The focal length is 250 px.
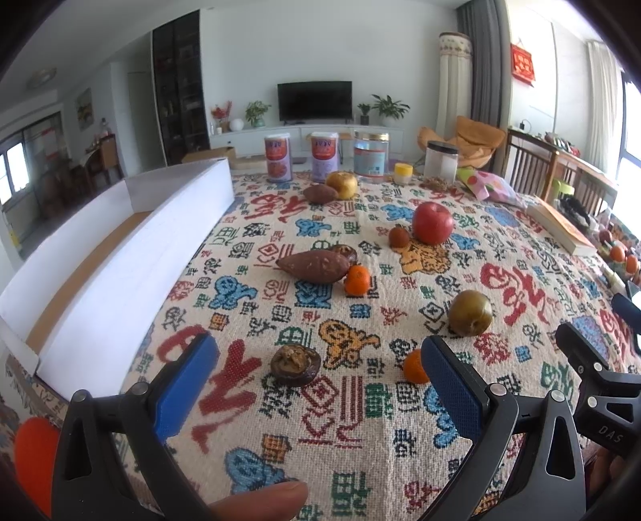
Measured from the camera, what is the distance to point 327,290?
0.924ft

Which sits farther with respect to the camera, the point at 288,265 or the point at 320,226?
the point at 320,226

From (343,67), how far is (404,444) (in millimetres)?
3094

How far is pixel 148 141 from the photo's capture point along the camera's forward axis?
315.6 cm

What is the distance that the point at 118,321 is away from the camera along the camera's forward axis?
7.08 inches

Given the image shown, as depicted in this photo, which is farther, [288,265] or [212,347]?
[288,265]

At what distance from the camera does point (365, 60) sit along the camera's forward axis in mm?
2041

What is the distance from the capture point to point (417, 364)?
0.179 m

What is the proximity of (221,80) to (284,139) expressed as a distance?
2.846 m

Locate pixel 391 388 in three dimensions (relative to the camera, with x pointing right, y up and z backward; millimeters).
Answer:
(62, -103, -183)

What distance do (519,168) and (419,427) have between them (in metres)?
2.457

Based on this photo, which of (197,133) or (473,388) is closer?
(473,388)

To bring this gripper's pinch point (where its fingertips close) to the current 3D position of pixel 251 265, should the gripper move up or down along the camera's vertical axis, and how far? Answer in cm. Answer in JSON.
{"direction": "up", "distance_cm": 3.5}

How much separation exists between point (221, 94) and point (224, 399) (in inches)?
129.93

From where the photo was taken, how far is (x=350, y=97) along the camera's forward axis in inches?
90.94

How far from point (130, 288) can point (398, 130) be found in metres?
2.888

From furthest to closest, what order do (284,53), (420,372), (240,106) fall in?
1. (240,106)
2. (284,53)
3. (420,372)

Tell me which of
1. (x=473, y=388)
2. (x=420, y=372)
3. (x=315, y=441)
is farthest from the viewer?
(x=420, y=372)

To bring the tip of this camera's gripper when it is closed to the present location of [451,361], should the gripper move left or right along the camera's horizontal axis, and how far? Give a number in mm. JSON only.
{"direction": "right", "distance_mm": 53}

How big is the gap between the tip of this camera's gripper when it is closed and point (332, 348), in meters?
0.100

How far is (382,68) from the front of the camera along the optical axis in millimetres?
2071

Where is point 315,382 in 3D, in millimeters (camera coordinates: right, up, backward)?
(-2, -99, -193)

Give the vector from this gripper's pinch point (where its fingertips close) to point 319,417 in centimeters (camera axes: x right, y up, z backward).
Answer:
(0.2, -8.4, -3.7)

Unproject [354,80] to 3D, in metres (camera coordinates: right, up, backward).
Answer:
(0.425, 2.089, -2.202)

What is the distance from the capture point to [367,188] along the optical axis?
52.9 cm

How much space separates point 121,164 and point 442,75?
471.2cm

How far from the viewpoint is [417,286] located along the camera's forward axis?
0.279 m
